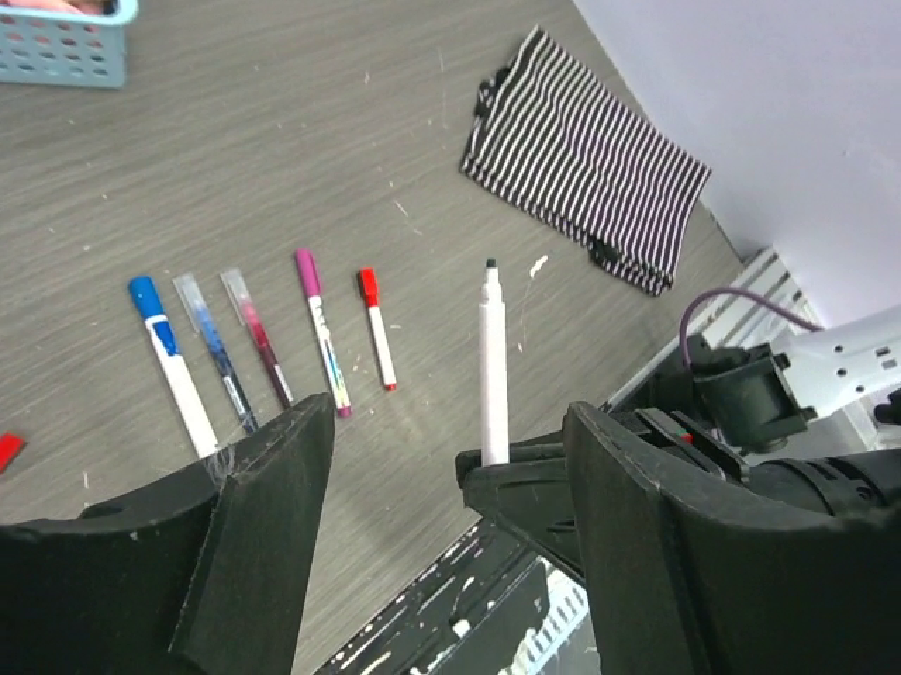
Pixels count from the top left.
Q: Left or right of the claw is the red cap @ x=368, y=274?
A: left
Q: aligned with the white pen @ x=493, y=310 within 4.1 cm?
A: yep
Q: How far is the red cap @ x=368, y=274 in front of your fingers, counting only the direction they point in centimeters?
A: approx. 25.5 cm
Q: what's the forward distance to the white pen @ x=493, y=310 from the fingertips along the tool axis
In centimeters, please.
A: approx. 4.3 cm
